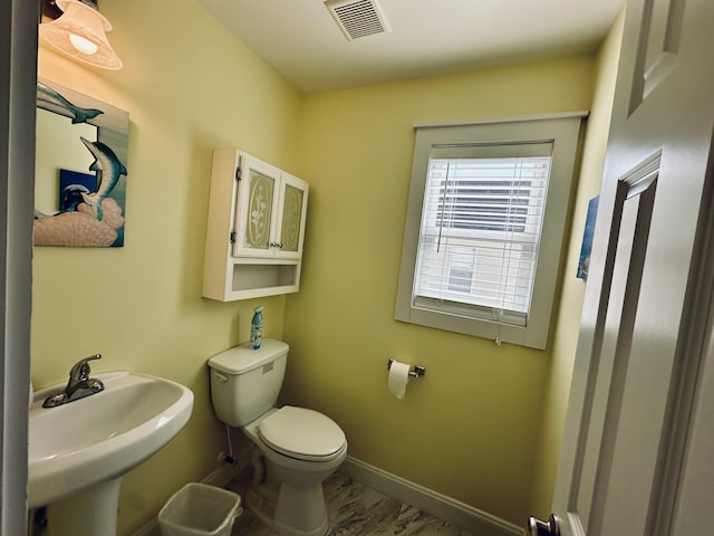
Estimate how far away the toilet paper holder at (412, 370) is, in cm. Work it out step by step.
Edges: (386, 364), (425, 373)
True size ≈ 21.9 cm
Size in pixels = √((425 − 386)² + (373 − 364)²) = 40 px
Focal length ≈ 310 px
Distance = focal length × true size ÷ size in pixels = 310 × 21.9 ÷ 40 = 169.7 cm
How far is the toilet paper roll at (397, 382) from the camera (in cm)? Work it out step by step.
Edges: (401, 362), (397, 398)
True size ≈ 19.9 cm
Size in pixels = √((401 − 397)² + (398 − 362)²) = 36 px
Distance = focal length × true size ÷ size in pixels = 310 × 19.9 ÷ 36 = 171.4 cm
